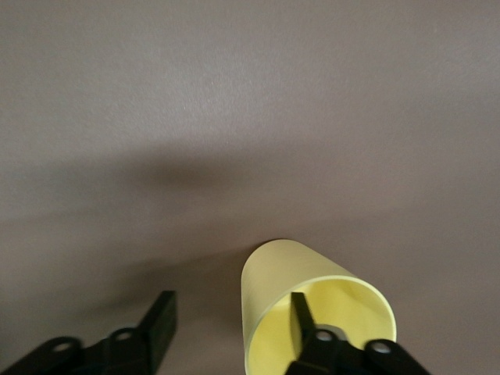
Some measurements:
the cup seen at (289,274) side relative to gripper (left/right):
Right
